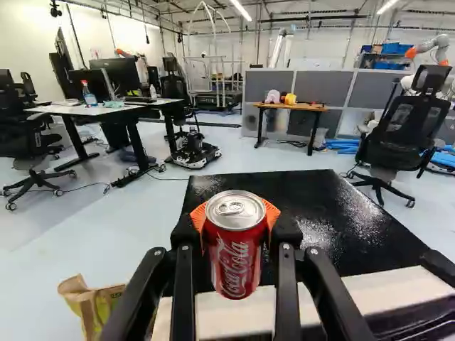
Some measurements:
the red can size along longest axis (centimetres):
11.8
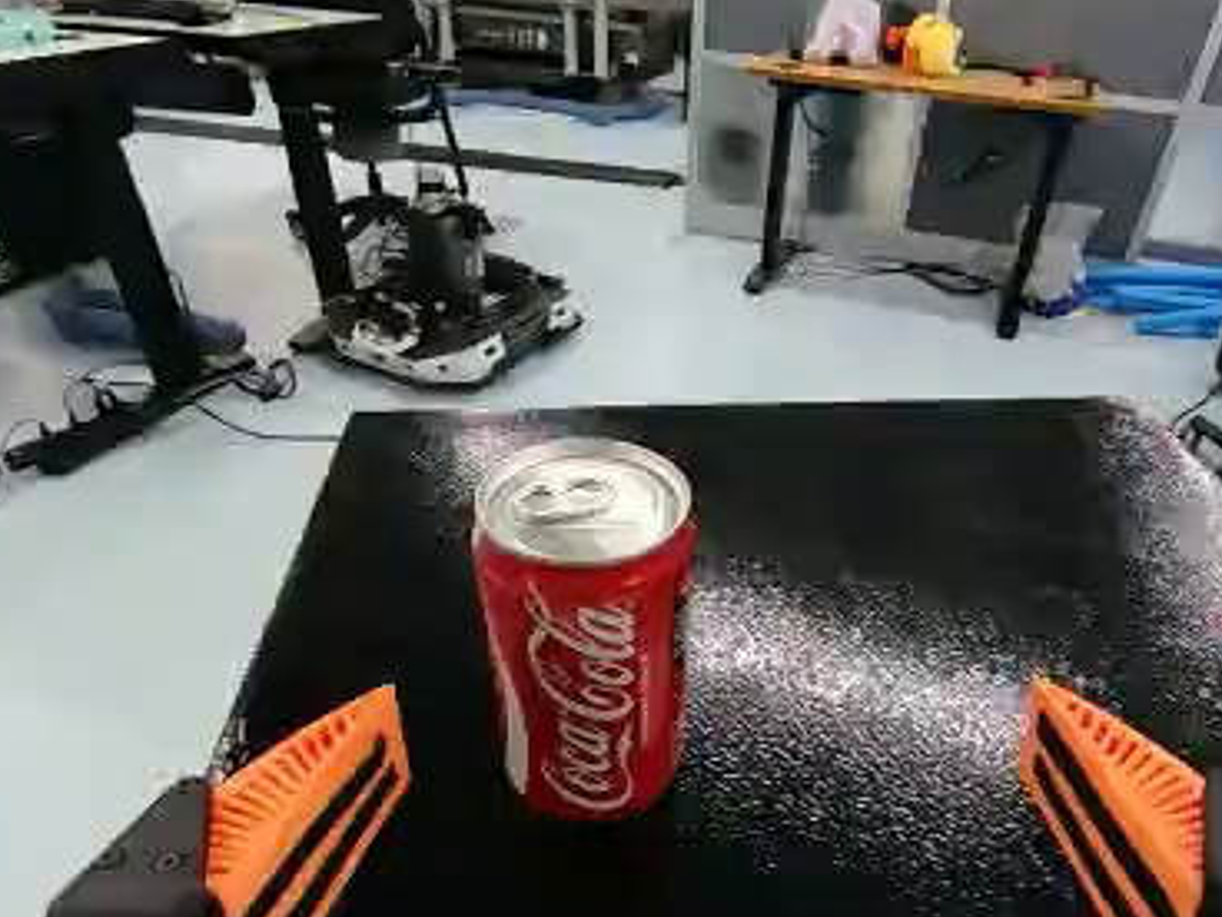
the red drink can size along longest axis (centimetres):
11.6
